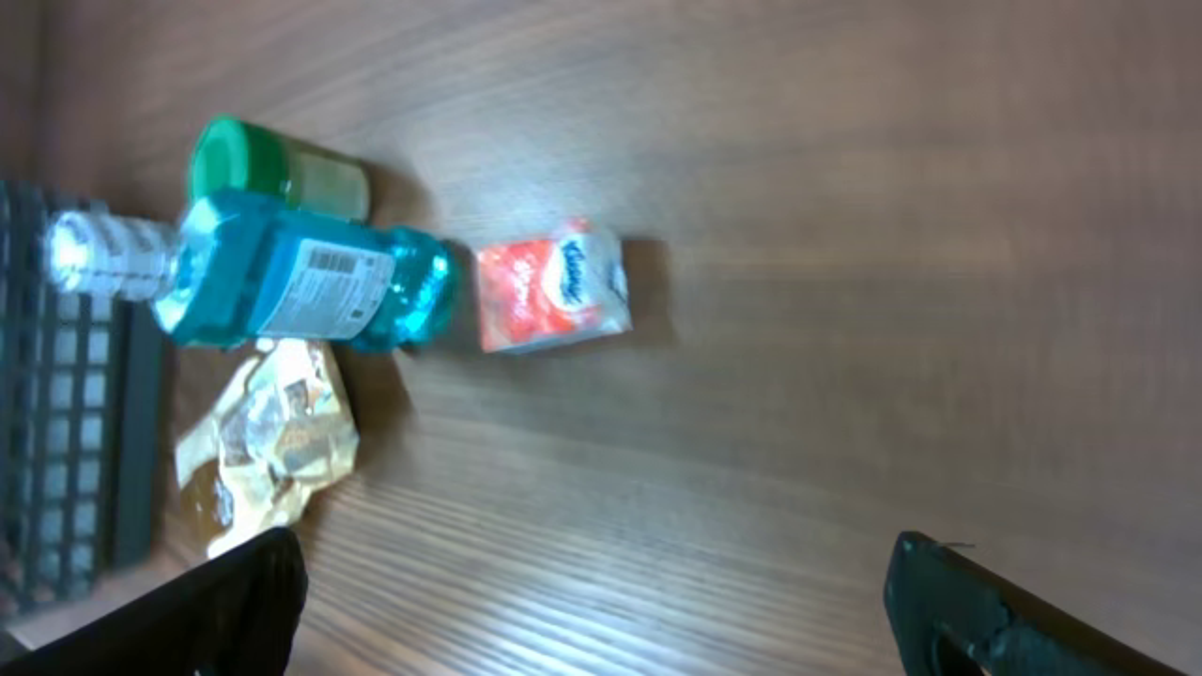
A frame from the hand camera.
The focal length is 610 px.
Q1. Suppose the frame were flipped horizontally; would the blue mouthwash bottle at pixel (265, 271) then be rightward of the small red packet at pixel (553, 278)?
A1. yes

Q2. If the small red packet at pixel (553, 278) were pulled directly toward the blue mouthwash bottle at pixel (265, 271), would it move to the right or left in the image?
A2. left

